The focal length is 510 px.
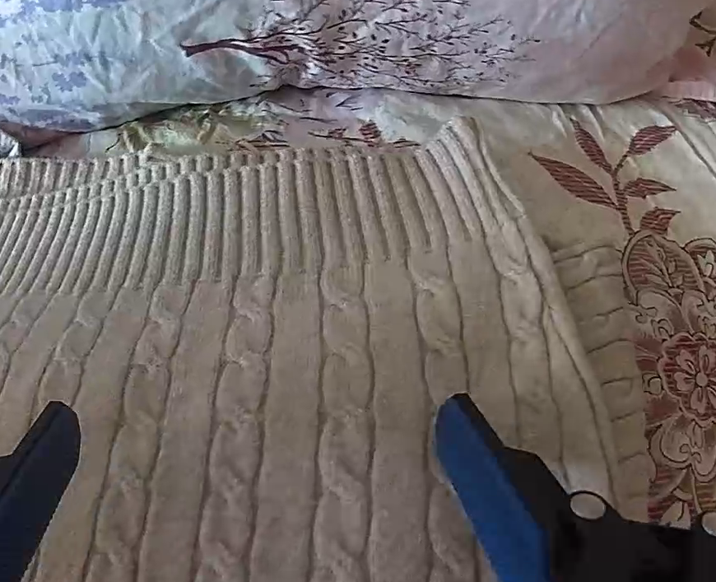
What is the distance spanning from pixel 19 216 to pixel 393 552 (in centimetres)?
20.5

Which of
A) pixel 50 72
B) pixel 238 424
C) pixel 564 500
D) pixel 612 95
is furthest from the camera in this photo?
pixel 612 95

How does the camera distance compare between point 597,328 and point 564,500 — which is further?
point 597,328

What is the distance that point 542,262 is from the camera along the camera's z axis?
0.497ft

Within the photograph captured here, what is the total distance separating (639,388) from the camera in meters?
0.14

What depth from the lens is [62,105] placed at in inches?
7.62

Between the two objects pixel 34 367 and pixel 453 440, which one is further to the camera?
pixel 34 367

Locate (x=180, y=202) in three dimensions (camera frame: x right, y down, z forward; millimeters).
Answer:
(-68, -34, 184)

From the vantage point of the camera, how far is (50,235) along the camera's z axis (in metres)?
0.18

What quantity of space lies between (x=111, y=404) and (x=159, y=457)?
25 millimetres

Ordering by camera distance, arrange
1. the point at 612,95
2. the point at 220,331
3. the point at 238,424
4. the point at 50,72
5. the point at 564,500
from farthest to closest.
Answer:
the point at 612,95 → the point at 50,72 → the point at 220,331 → the point at 238,424 → the point at 564,500

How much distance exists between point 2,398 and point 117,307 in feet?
0.18

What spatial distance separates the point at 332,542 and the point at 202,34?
182mm

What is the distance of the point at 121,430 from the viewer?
0.446 ft

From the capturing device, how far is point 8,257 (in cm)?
17.8

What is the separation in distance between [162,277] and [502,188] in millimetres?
128

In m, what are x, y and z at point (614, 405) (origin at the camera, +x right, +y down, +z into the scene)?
(0.077, 0.034, 0.133)

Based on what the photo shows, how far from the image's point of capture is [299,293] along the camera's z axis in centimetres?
16.4

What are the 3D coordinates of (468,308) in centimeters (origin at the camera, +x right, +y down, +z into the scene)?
(3.3, 0.5, 15.0)

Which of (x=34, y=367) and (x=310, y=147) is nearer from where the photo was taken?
(x=34, y=367)

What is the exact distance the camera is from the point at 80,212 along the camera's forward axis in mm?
188

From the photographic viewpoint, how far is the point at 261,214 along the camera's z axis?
184 mm
